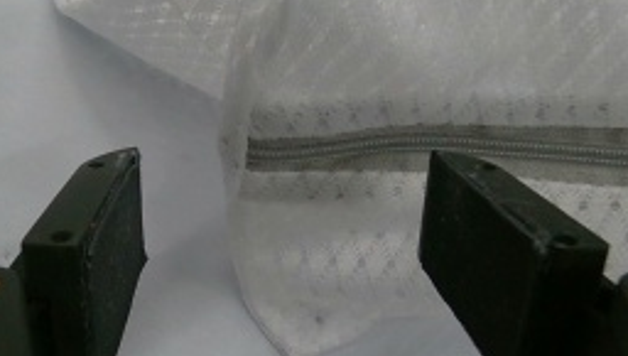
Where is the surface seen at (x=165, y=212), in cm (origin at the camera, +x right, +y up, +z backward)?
(-4.4, -1.0, -15.2)

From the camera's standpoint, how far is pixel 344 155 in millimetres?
159

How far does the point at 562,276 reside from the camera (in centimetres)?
7.6

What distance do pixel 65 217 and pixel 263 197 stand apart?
0.265 ft

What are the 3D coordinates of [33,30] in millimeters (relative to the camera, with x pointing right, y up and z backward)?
(-89, 47, -157)

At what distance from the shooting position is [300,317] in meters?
0.151

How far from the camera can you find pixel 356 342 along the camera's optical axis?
0.157m

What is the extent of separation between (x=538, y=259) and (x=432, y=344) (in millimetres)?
101

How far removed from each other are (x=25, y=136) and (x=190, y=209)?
52 millimetres

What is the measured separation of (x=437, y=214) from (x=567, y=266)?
1.14 inches

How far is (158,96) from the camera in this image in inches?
6.63

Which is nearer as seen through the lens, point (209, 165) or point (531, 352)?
point (531, 352)

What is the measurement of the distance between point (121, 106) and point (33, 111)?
0.027m

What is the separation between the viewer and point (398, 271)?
156mm

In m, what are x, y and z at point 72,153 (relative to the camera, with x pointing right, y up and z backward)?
(-0.070, 0.007, -0.145)

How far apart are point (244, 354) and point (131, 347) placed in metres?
0.030

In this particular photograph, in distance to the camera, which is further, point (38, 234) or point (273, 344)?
point (273, 344)

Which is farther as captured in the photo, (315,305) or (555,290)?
(315,305)

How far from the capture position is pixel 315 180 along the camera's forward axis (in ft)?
0.511

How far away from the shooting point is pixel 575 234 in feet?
0.256

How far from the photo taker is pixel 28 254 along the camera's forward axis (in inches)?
2.57
